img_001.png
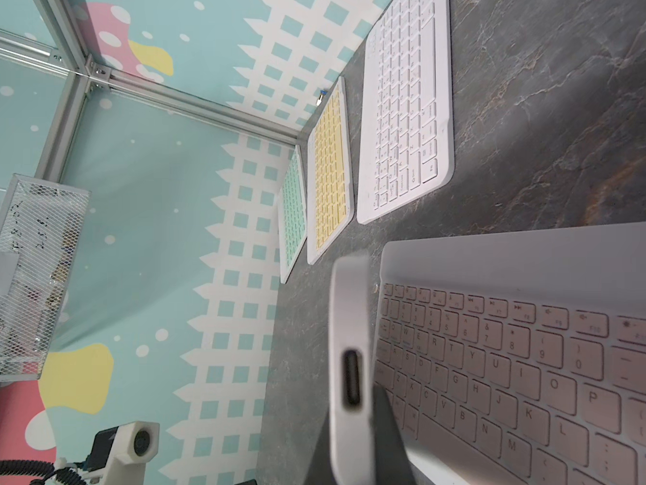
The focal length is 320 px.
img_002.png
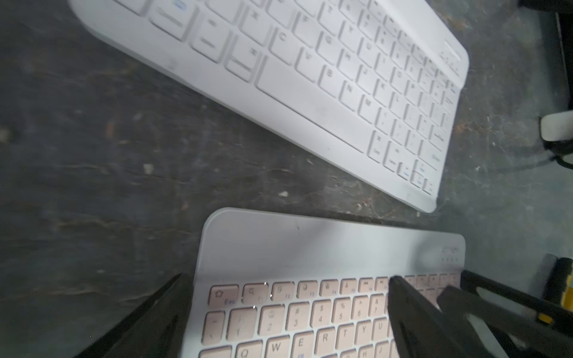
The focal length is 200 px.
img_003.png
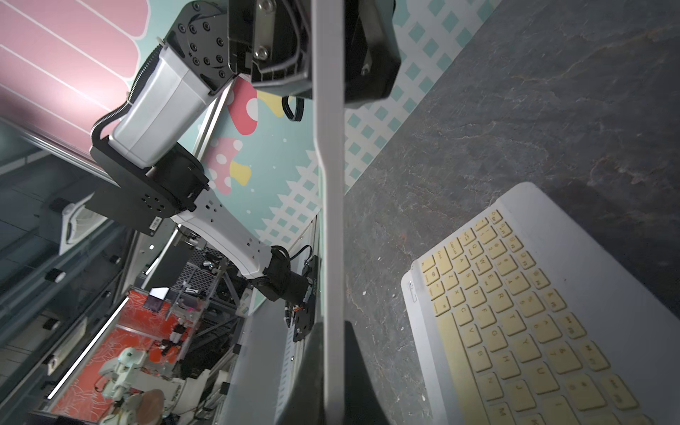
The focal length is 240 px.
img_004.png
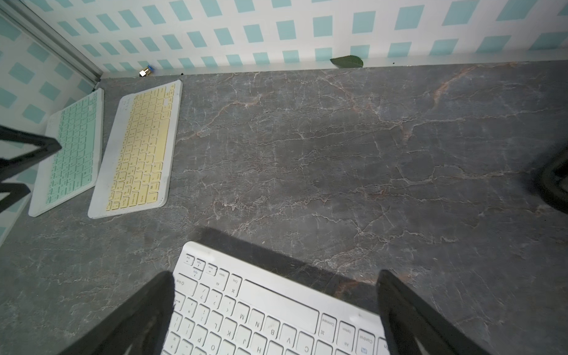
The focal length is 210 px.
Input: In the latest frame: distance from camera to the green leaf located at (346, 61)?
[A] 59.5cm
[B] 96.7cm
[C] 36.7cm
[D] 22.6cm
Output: [C]
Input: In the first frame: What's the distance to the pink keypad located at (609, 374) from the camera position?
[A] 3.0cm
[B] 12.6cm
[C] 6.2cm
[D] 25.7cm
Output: [B]
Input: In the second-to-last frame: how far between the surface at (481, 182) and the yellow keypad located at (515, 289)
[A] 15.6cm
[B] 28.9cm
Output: [A]
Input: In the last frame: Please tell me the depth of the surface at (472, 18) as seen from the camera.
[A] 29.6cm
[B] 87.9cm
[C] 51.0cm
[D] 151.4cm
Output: [A]
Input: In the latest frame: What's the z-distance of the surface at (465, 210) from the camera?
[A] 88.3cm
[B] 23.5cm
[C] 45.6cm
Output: [B]
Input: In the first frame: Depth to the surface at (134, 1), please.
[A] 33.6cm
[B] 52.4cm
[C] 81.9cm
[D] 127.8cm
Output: [B]
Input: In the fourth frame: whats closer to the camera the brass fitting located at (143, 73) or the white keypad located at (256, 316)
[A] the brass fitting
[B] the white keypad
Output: [B]
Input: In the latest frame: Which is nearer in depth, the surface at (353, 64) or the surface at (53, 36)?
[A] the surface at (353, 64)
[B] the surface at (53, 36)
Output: [A]
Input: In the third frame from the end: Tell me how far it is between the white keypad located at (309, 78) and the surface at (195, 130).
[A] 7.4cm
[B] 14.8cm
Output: [A]
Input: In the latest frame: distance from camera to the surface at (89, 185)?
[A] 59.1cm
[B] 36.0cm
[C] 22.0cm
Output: [B]
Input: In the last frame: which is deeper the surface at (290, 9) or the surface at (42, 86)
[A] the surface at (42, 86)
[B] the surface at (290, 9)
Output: [A]
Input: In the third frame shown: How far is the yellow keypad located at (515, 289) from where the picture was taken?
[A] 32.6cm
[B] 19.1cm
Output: [B]
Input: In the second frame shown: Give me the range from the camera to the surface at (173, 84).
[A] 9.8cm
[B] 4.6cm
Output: [A]
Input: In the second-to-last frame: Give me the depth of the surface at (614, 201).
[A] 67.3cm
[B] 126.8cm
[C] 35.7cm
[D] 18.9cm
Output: [D]
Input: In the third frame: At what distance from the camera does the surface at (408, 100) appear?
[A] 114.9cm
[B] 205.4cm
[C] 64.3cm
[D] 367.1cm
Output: [C]
